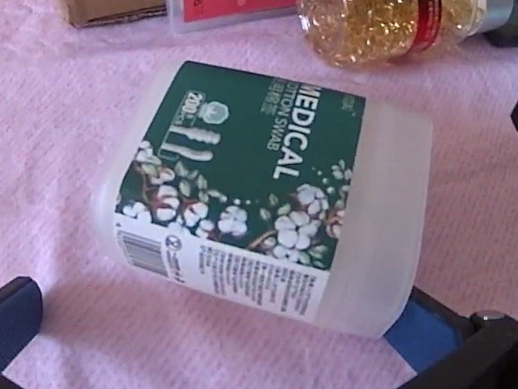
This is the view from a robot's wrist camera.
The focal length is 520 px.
In the real world, how wide is the white cotton swab tub seen at (273, 190)?
Answer: To grasp the white cotton swab tub seen at (273, 190), the gripper must open about 80 millimetres.
